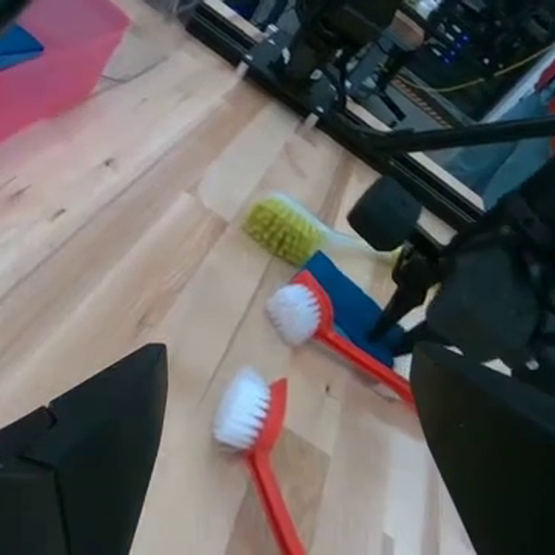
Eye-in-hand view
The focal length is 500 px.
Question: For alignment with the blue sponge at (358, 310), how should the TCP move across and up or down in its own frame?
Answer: 3.1 in right, 4.0 in down

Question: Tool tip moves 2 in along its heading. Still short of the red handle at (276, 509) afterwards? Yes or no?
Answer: Yes

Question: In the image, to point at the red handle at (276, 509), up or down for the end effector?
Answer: Down

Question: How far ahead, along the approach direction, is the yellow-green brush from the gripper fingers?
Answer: 11.8 in

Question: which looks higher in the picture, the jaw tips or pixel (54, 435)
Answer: The jaw tips

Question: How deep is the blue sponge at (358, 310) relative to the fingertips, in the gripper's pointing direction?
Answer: 10.7 in

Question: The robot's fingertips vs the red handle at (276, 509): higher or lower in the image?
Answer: Higher

